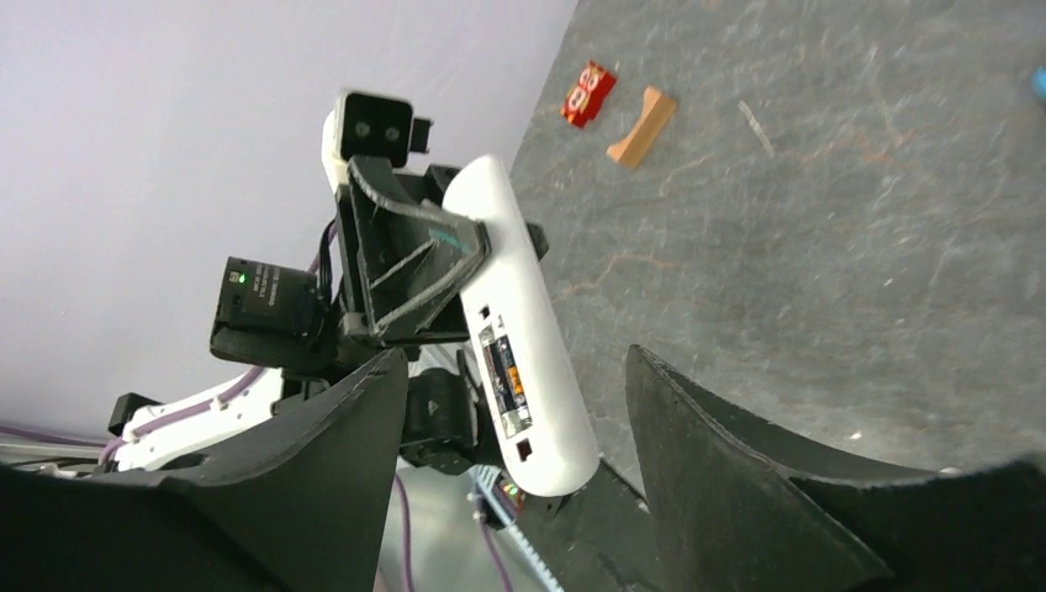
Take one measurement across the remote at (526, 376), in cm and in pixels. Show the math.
Real size: about 14.1 cm
Endpoints: (462, 169), (563, 494)
Size in the image = sqrt((563 - 462)^2 + (494 - 169)^2) = 340 px
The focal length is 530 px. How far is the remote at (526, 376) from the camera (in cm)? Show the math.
Distance from the camera = focal length * real size / size in the image = 530 * 14.1 / 340 = 22.0 cm
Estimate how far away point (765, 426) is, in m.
0.090
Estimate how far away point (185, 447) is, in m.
0.406
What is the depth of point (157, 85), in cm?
57.6
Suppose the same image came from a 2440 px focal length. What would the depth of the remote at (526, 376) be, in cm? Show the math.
Distance from the camera = focal length * real size / size in the image = 2440 * 14.1 / 340 = 101.2 cm
